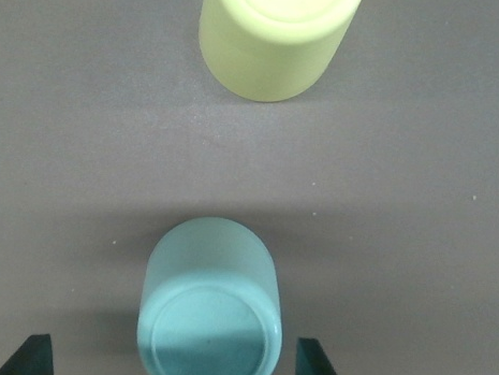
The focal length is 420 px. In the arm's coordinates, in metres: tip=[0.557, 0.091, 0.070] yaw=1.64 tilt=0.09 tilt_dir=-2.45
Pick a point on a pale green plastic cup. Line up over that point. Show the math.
Pale green plastic cup: at (208, 318)
Where the gripper would land: (178, 348)
Error right in the picture ≈ 0.012 m
Error up in the picture ≈ 0.015 m
Picture right, in the arm's axes = (cos(yaw), sin(yaw)) = (cos(1.64), sin(1.64)) = (-0.069, 0.998)
Picture up, in the arm's axes = (-sin(yaw), cos(yaw)) = (-0.998, -0.069)
Move = error right × picture right + error up × picture up = 0.012 × (-0.069, 0.998) + 0.015 × (-0.998, -0.069) = (-0.016, 0.011) m
New position = tip + move = (0.557, 0.091) + (-0.016, 0.011) = (0.541, 0.102) m
Distance to move = √((-0.016)² + 0.011²) = 0.019 m
Lined up already (within 0.02 m)? 0.019 < 0.02, so yes
